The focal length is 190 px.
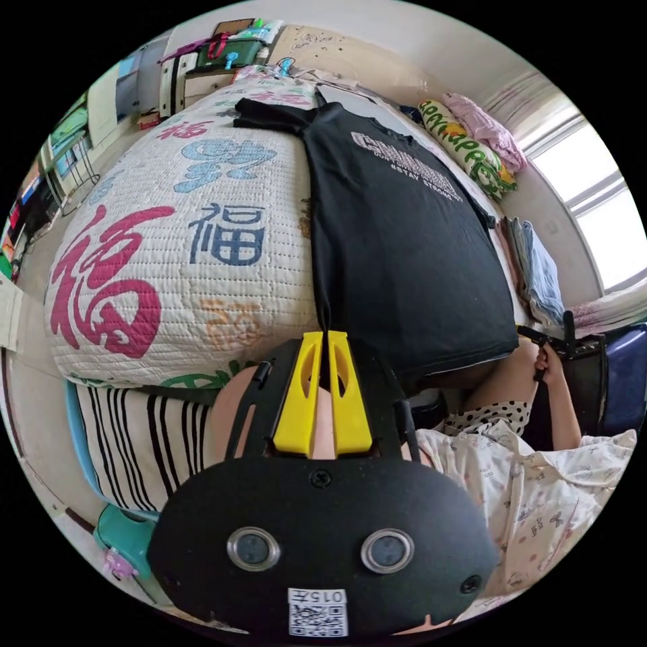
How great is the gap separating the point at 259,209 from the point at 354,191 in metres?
0.219

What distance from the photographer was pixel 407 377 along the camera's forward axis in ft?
1.016

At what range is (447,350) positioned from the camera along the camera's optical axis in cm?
33.9

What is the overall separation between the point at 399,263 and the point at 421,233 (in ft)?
0.498

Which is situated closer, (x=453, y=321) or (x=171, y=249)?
(x=171, y=249)

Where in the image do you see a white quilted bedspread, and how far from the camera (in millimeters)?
(168, 282), 208 millimeters

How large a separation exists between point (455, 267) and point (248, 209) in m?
0.507

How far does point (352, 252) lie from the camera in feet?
1.008

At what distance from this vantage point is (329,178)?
1.142 feet

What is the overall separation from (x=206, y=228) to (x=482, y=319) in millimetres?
667

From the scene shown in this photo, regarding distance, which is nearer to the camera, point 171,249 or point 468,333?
point 171,249

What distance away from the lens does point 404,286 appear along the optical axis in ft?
1.082

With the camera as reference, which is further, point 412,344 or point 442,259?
point 442,259

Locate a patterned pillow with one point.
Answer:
[472,152]

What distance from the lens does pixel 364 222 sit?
1.108 ft

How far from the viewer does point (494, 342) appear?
1.403 feet

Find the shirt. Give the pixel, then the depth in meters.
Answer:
(404, 257), 0.349 meters

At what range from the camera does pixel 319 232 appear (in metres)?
0.290

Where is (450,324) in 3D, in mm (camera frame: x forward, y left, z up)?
(358, -270, 13)

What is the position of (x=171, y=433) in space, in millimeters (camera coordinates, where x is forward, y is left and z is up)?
(334, 382, -256)
